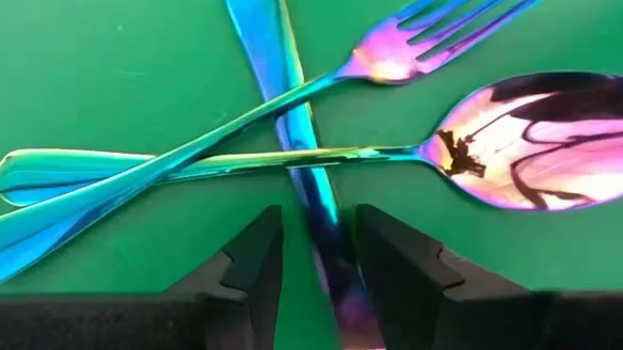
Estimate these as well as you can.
To stop the fork at (261, 110) from being pushed sideways into the spoon at (538, 138), which side of the fork at (261, 110) should a stopper go on, right or left, as the camera sees it? Answer: right
Claim one: the spoon at (538, 138) sits left of the knife at (287, 126). Claim two: the spoon at (538, 138) sits right of the knife at (287, 126). Which claim is true, the second claim or the first claim? Answer: the second claim
